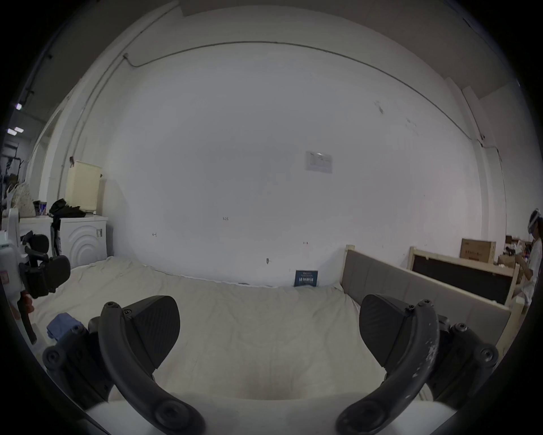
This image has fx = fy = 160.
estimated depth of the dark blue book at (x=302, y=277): 1176 mm.
